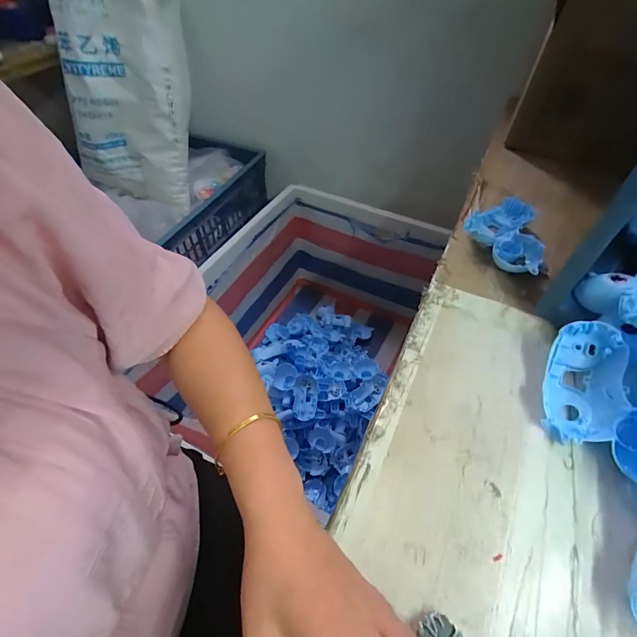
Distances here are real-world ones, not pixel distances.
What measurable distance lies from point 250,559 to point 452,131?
942mm

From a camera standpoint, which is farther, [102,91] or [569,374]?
[102,91]

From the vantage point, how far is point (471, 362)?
1.352 feet

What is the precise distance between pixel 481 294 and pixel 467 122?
53.1cm

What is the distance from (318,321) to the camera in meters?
1.272

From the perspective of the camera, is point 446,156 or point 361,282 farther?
point 361,282

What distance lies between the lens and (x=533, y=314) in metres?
0.463

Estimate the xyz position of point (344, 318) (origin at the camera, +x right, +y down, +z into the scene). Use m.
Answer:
(0.091, 0.001, 1.257)

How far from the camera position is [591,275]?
434mm

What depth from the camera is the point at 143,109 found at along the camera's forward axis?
108.3 centimetres

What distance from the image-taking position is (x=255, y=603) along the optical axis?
0.218 meters

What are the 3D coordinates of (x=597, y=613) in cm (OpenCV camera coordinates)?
(21.6, 22.9, 27.6)

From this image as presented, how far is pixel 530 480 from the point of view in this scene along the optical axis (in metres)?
0.335

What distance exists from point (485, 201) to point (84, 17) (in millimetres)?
1106

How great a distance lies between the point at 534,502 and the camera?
324 millimetres

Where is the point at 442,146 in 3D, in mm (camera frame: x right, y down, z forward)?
(323, -446, 923)

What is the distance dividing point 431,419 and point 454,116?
71.0 cm

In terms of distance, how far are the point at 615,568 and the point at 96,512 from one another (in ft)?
1.277

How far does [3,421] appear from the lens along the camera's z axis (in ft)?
0.507

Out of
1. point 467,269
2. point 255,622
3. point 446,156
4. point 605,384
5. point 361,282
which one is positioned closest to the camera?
point 255,622

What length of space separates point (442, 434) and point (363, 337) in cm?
91.1

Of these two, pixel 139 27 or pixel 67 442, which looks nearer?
pixel 67 442

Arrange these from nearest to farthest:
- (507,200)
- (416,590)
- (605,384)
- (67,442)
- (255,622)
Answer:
1. (67,442)
2. (255,622)
3. (416,590)
4. (605,384)
5. (507,200)
